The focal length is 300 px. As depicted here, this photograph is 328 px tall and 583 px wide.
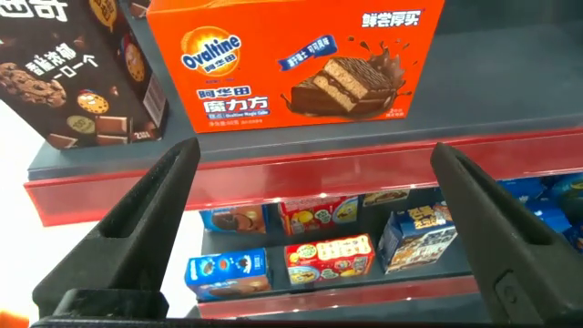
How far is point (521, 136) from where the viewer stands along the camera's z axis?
0.197 meters

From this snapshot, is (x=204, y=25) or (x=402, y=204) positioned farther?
(x=402, y=204)

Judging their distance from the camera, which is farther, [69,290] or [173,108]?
[173,108]

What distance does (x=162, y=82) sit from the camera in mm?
235

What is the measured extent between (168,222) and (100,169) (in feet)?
0.412

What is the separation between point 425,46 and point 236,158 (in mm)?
130

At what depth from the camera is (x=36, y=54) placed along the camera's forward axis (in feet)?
0.464

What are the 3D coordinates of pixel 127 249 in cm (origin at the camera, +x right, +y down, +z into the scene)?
(-4.1, 2.1, 7.4)

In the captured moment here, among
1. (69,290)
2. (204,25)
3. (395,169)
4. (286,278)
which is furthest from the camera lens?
(286,278)

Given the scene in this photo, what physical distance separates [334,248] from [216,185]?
0.266 meters

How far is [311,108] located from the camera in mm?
195

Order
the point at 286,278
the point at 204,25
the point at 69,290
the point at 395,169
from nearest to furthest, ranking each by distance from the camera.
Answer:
the point at 69,290
the point at 204,25
the point at 395,169
the point at 286,278

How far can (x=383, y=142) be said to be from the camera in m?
0.199

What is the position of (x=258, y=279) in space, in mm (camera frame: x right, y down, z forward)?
(-45, 151, 399)

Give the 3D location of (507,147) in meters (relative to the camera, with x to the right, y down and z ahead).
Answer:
(0.144, -0.013, 0.198)

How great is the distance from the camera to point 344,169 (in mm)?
197

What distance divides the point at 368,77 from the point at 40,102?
0.615 ft

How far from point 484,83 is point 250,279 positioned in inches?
13.35

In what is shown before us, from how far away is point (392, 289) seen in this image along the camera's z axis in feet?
1.482

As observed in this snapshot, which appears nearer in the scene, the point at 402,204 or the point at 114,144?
the point at 114,144

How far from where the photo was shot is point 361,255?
41.0 centimetres

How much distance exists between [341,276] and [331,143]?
0.310 meters

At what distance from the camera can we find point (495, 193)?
0.309 ft
